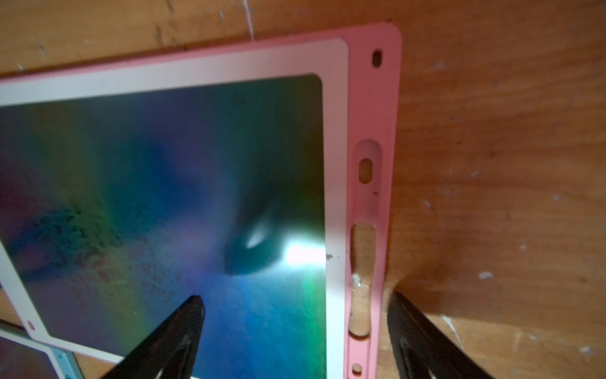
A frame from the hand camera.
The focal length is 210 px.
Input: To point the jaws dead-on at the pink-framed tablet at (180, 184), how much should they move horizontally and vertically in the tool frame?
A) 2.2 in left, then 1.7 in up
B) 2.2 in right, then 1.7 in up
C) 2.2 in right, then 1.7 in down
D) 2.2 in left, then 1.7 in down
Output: A
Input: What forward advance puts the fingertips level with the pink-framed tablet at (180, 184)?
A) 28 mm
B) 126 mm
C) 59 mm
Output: A
